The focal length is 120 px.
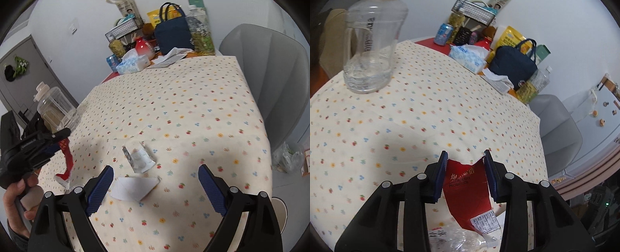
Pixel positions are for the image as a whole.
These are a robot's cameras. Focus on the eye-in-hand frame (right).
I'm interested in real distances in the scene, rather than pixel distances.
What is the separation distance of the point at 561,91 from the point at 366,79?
1.283m

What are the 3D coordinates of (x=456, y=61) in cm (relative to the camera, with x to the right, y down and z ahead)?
(-3.4, -25.0, 42.6)

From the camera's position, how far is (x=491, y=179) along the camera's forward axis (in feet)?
0.281

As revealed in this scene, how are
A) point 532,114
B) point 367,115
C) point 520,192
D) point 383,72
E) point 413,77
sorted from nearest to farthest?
point 520,192
point 367,115
point 383,72
point 413,77
point 532,114

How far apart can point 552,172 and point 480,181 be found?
2.006ft

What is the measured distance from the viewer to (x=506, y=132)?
323 millimetres

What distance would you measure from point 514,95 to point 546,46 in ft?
1.900

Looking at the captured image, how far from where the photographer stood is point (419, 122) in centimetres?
20.9

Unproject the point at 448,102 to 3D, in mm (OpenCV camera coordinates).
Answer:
(-38, -54, 276)

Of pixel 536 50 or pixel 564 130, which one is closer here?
pixel 564 130

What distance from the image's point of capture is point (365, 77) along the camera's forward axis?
0.155 meters

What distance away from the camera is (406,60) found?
0.963ft

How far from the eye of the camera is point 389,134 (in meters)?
0.166

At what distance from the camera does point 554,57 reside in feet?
2.125

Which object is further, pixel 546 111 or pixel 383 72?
pixel 546 111

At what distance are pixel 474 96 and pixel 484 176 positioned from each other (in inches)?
10.72

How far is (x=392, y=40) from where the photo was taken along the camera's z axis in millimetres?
144
